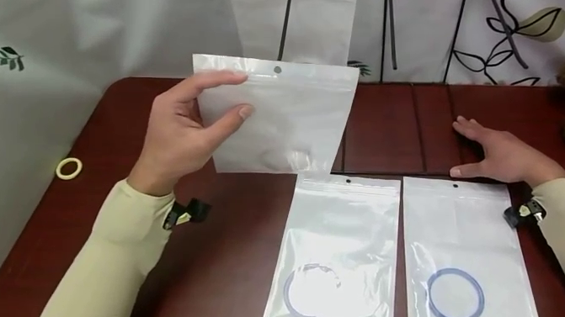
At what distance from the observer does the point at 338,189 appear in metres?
0.596

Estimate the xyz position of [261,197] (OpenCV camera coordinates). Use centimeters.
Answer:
(-3.0, 6.4, 60.5)

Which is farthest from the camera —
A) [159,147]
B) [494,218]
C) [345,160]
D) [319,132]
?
[345,160]

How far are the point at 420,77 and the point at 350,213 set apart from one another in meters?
0.317

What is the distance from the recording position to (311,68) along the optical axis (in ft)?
1.234

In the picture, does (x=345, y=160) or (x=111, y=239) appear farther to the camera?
(x=345, y=160)

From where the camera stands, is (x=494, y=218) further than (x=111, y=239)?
Yes

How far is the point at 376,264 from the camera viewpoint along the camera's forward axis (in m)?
0.525

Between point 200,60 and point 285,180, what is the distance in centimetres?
28.3

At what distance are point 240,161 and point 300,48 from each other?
20.7 cm

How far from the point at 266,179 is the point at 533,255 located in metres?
0.397

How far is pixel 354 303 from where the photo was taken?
1.650 feet

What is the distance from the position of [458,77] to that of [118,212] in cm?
58.2

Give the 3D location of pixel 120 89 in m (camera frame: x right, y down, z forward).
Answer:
(-0.309, -0.150, 0.792)

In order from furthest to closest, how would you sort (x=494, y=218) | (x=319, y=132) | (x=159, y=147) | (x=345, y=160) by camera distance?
(x=345, y=160)
(x=494, y=218)
(x=319, y=132)
(x=159, y=147)

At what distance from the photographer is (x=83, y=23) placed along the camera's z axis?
2.132ft

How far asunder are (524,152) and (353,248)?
10.83 inches

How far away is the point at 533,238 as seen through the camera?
0.508 meters

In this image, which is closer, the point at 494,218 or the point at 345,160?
the point at 494,218

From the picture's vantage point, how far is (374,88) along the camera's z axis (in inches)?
27.79

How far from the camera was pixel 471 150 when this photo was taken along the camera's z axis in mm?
611

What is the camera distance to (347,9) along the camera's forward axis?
0.478 m

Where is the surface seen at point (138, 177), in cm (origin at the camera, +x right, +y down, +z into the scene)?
(-14.2, 2.0, 41.8)
